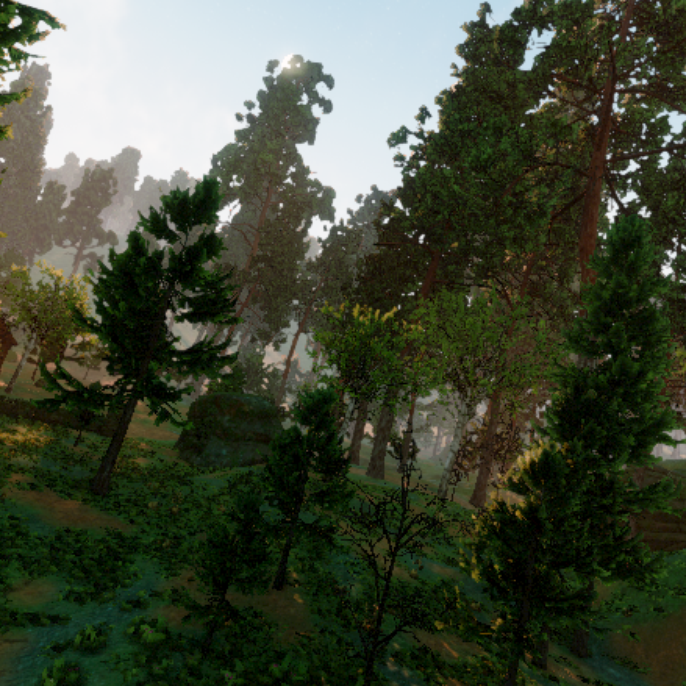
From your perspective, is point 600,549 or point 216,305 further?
point 216,305

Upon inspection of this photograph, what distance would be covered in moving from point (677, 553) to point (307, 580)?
15.8m

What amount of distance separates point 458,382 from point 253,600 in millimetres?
28410

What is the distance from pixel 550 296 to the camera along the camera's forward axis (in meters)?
48.7

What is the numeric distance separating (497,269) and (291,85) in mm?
45407

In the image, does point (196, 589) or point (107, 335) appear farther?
point (107, 335)

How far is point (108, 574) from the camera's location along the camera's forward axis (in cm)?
1514

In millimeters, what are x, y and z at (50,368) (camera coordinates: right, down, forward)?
(-40108, 3195, 65885)

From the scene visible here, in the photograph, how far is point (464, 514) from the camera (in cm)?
2987

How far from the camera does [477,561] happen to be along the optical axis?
1273 centimetres

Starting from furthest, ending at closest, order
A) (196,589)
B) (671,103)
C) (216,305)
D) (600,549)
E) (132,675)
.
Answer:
(671,103), (216,305), (600,549), (196,589), (132,675)

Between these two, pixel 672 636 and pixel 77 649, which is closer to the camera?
pixel 77 649

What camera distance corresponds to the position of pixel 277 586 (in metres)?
15.6

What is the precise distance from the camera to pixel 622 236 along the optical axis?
20923 millimetres

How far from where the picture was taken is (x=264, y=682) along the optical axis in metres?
11.1

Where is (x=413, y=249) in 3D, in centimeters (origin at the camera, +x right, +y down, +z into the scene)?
(659, -928, 4834)

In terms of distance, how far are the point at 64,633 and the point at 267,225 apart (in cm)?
5946

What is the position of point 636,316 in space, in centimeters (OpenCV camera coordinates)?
(1152, -118, 2074)

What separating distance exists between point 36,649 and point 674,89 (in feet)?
164

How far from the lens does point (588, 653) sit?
19.3m

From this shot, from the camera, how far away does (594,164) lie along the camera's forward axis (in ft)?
118

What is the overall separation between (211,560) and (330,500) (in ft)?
18.7

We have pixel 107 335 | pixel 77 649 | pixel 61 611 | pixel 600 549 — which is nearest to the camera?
pixel 77 649
